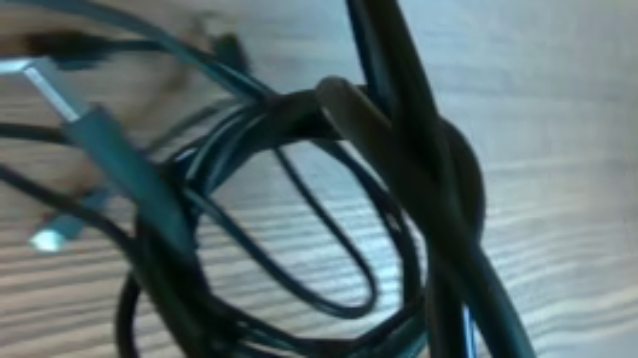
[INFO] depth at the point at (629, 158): 451 mm.
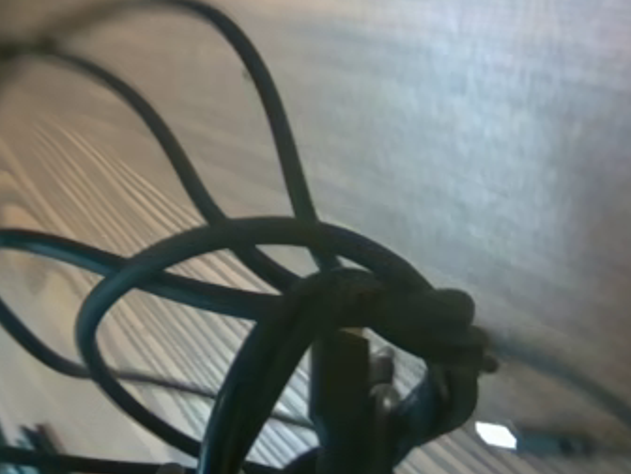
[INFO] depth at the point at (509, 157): 239 mm.
